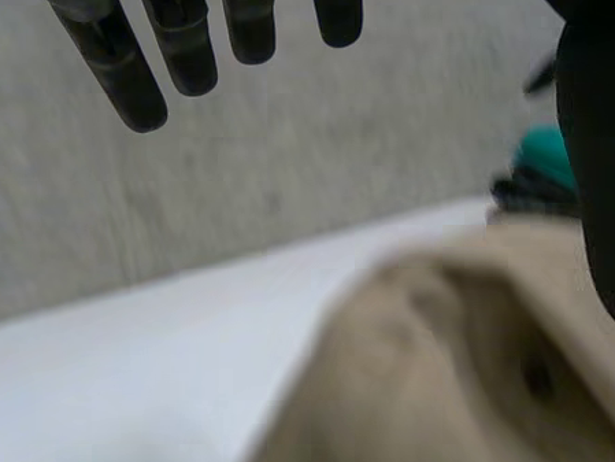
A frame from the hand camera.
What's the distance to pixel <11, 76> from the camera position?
Looks like 23.9 in.
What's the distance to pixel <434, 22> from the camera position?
Looks like 35.8 in.
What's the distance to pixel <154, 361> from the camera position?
Looks like 18.7 in.
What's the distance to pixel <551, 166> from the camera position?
Looks like 24.6 in.
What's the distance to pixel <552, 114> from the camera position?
Looks like 44.3 in.
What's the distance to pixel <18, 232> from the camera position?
Looks like 24.8 in.
